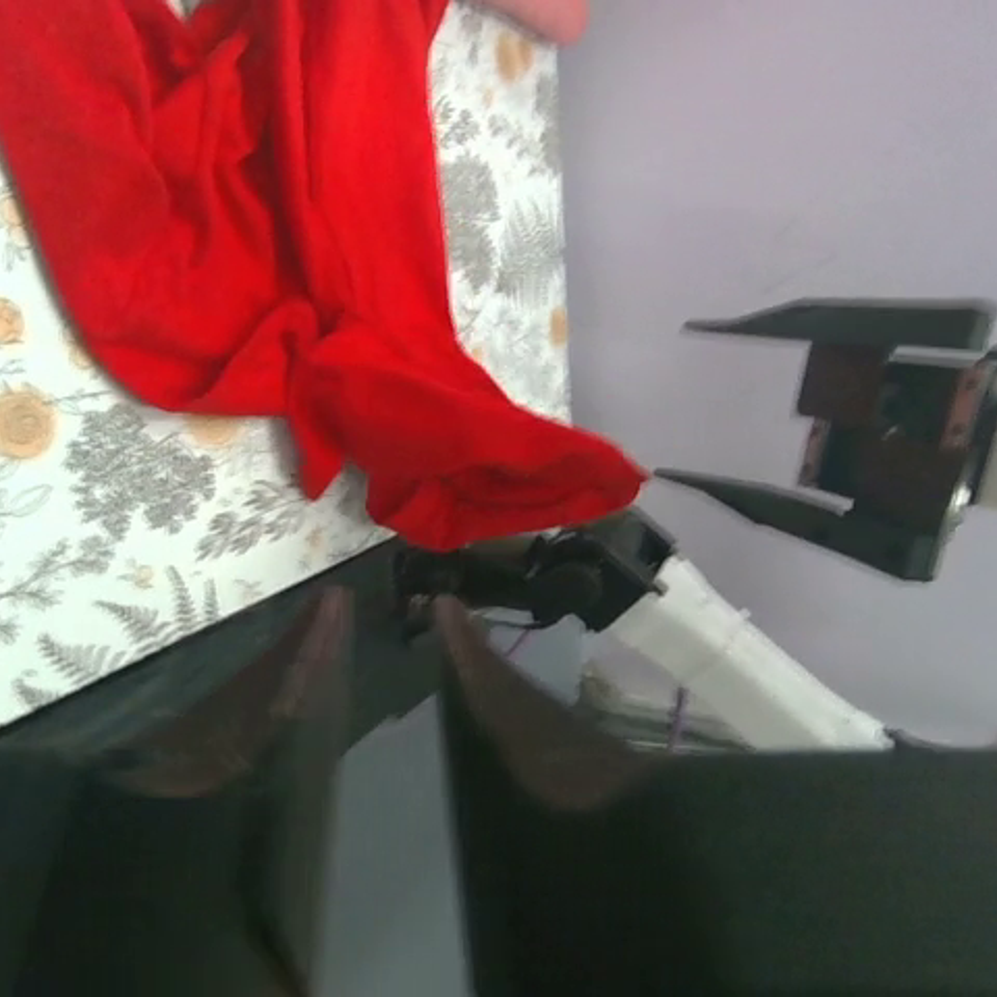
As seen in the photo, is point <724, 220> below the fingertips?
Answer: no
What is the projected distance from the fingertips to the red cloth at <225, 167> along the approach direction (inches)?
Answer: 11.4 in
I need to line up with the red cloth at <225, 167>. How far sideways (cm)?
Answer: 7.9 cm left
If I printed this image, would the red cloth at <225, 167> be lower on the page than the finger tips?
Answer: no
